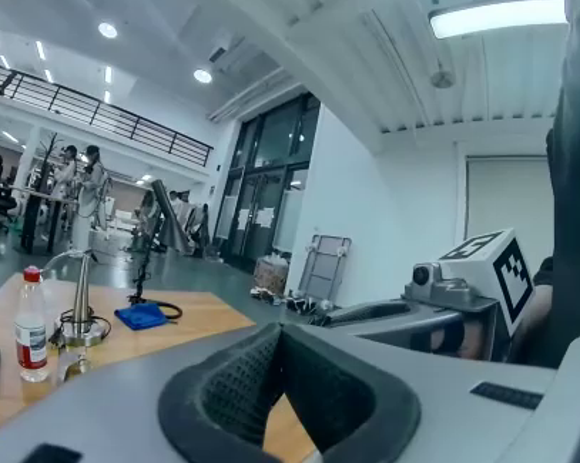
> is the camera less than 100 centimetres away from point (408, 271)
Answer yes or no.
No
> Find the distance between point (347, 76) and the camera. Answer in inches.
That's 73.0 inches.
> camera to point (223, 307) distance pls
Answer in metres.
Point (223, 307) sits about 1.067 metres away.
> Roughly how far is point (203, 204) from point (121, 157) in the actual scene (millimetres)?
It's about 2444 millimetres.
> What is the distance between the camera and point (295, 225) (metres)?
3.899 metres.
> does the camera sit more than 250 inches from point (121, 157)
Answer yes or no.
No
